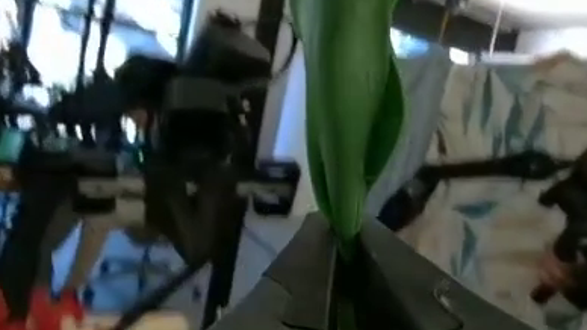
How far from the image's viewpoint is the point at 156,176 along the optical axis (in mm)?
411

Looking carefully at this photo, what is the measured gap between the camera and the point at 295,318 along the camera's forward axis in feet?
0.206

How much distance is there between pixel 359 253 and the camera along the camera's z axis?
8.8 centimetres

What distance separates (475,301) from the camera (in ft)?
0.218

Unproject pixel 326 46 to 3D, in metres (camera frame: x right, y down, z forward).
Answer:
(0.006, -0.021, 0.087)

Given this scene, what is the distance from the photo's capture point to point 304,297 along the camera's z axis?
2.68 inches

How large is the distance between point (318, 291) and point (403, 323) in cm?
1.2

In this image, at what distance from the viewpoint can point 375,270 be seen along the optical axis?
0.258 feet

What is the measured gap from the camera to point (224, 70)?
0.451 m

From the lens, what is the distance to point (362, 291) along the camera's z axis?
86 mm

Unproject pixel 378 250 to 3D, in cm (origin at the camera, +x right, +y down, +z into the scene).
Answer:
(1.5, 1.5, 8.5)

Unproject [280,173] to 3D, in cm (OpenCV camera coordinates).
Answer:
(-1.2, 0.7, 45.1)

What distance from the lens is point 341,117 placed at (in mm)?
89
